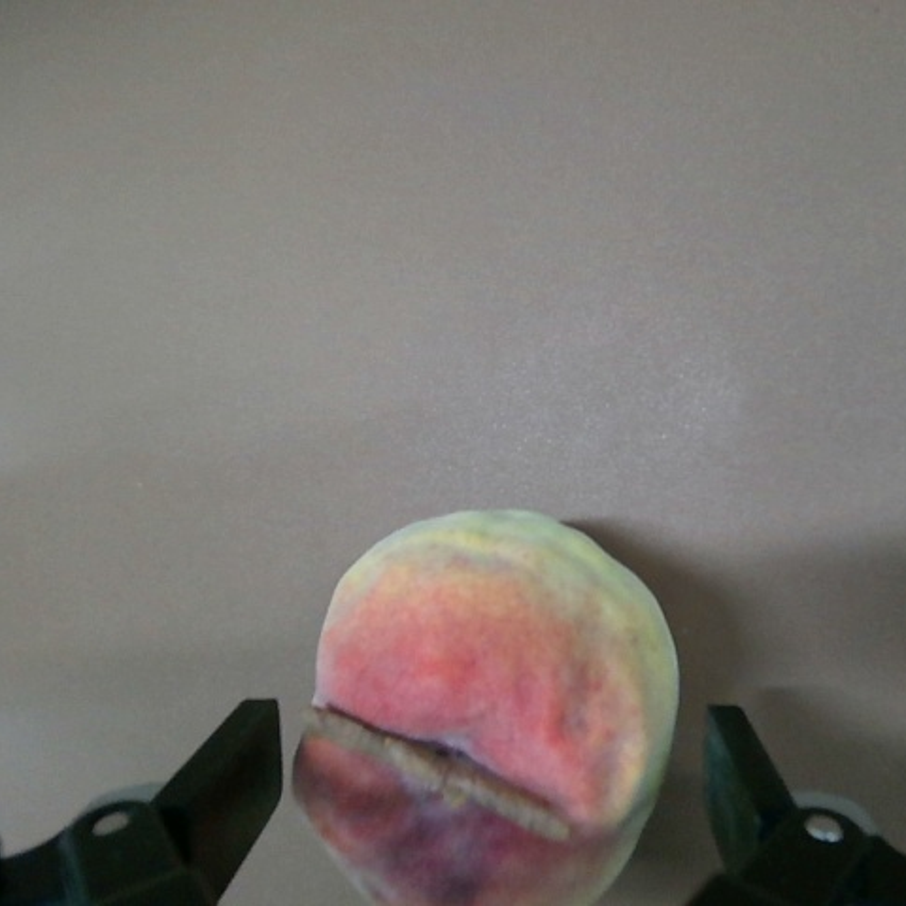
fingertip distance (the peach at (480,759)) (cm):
2.8
